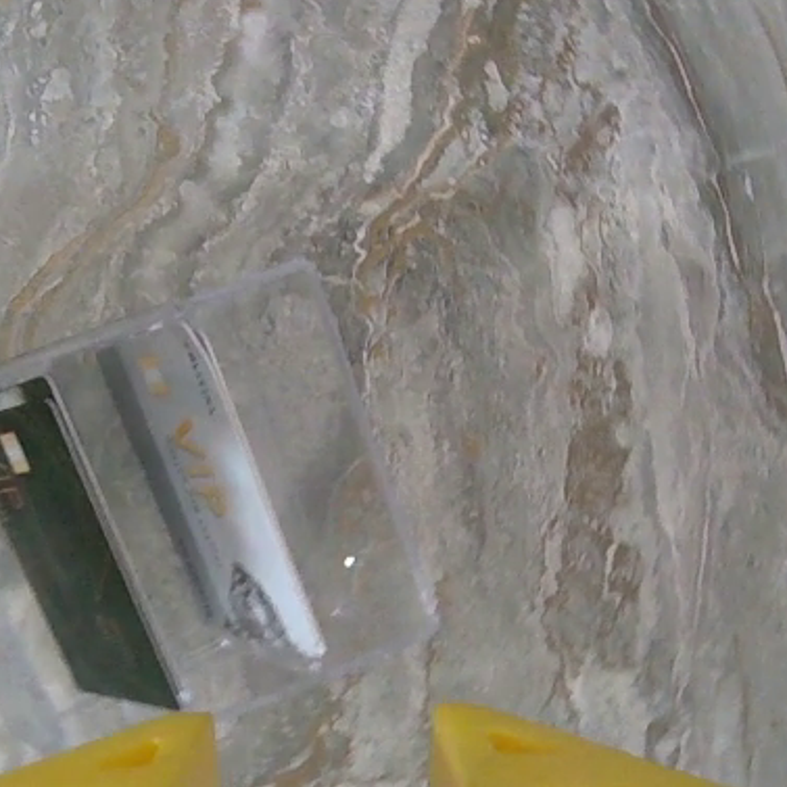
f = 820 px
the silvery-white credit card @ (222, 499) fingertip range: 4.7 in
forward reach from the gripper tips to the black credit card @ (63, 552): 4.4 in
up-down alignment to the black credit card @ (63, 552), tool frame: down 1.8 in
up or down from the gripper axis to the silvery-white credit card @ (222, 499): down
